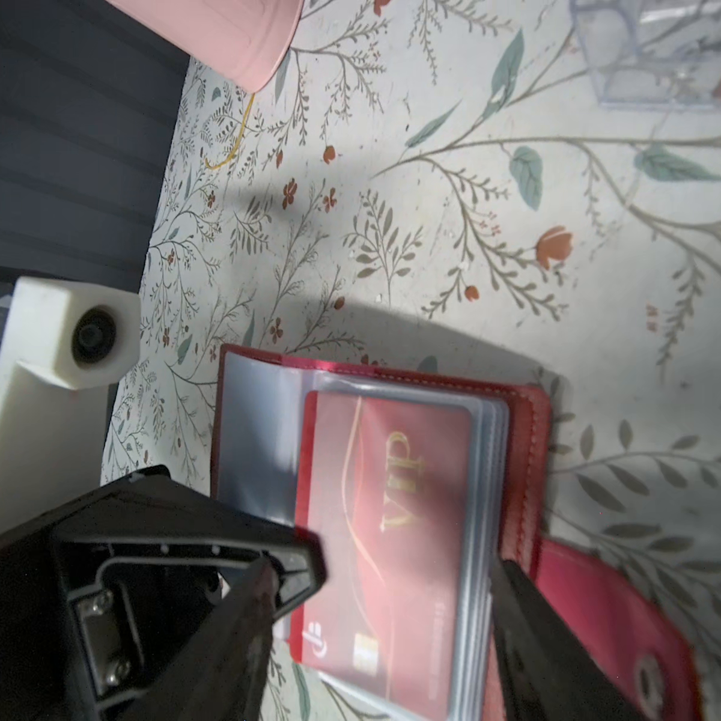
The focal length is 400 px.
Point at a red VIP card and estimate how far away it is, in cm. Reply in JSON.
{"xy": [383, 471], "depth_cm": 12.5}
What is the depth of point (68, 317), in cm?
11.9
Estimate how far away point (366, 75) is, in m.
0.20
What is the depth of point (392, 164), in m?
0.18
